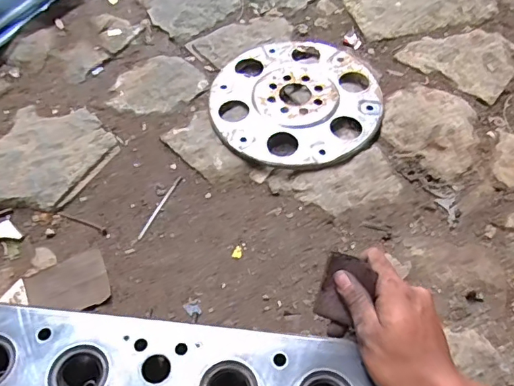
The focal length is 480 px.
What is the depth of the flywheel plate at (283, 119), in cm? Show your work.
Opposite edges: (208, 105), (383, 105)
Actual size ~ 27.6 cm
Size in pixels = 383 - 208 = 175 px
Depth = focal length * actual size / size in pixels = 480 * 27.6 / 175 = 75.7 cm
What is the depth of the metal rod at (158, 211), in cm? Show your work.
Opposite edges: (180, 176), (137, 240)
Actual size ~ 10.8 cm
Size in pixels = sqrt((180 - 137)**2 + (240 - 176)**2) = 77 px
Depth = focal length * actual size / size in pixels = 480 * 10.8 / 77 = 67.3 cm
